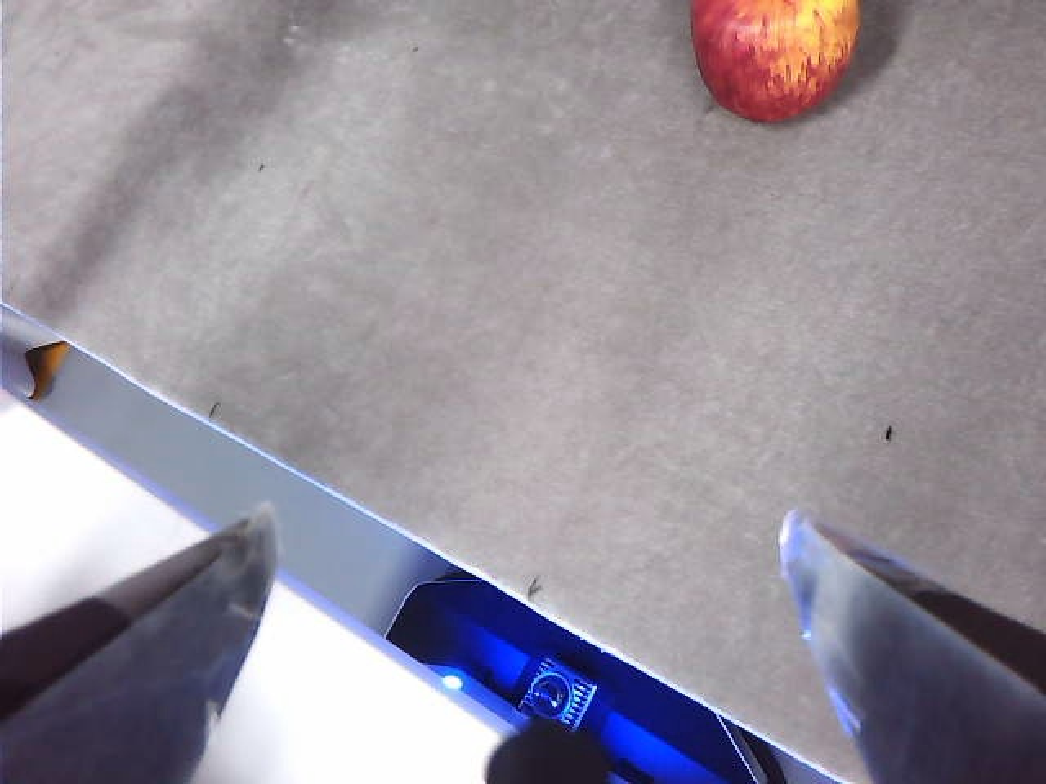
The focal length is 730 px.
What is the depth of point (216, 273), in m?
0.46
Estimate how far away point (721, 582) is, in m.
0.30
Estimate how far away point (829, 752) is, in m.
0.28
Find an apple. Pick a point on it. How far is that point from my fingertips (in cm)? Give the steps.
Where the fingertips would meet: at (535, 531), depth ≈ 13.4 cm
Apple: at (777, 54), depth ≈ 30.8 cm
Ahead = object depth − fingertip depth = 30.8 − 13.4 = 17.4 cm
Right of the fingertips ≈ 10.0 cm
Down from the fingertips ≈ -16.5 cm
Distance = √(ahead² + right² + down²) = √(17.4² + 10.0² + (-16.5)²) = 26.0 cm
